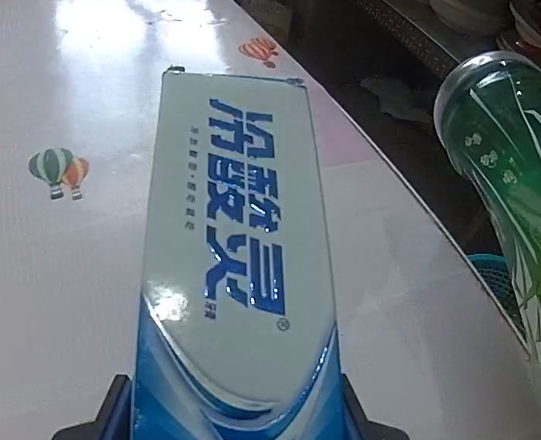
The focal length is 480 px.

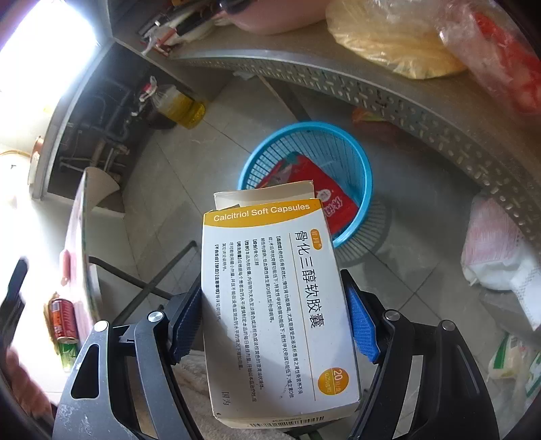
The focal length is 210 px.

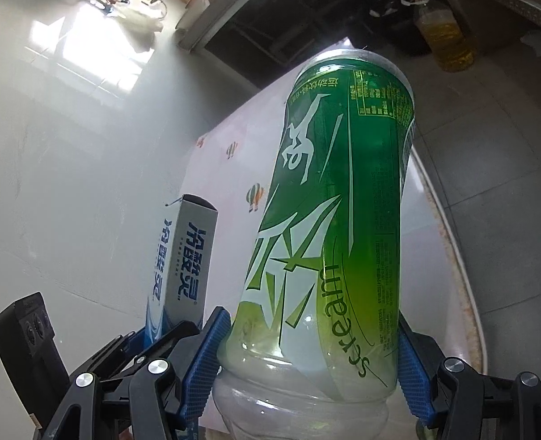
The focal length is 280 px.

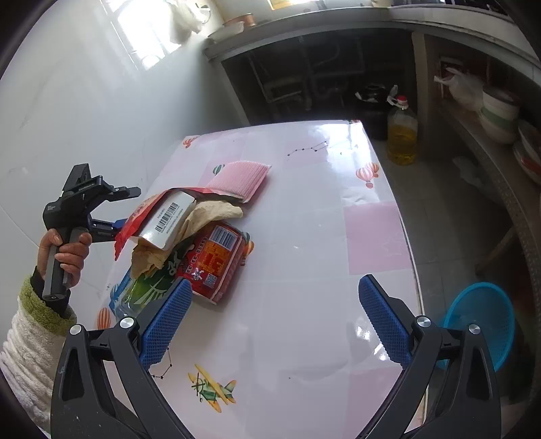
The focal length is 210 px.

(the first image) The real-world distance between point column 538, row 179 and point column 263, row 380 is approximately 14 cm.
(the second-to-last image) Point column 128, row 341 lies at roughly 19 cm from the camera.
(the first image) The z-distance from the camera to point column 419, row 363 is 23 cm.
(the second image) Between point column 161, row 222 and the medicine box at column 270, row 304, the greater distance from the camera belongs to point column 161, row 222.
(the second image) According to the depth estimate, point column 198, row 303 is 9 cm from the camera.
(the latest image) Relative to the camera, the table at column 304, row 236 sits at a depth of 24 cm.
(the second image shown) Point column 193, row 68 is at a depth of 72 cm.
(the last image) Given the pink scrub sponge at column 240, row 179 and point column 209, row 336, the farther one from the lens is the pink scrub sponge at column 240, row 179.
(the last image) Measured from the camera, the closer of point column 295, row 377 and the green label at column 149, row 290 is point column 295, row 377.
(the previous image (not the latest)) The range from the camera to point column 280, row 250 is 10 cm.
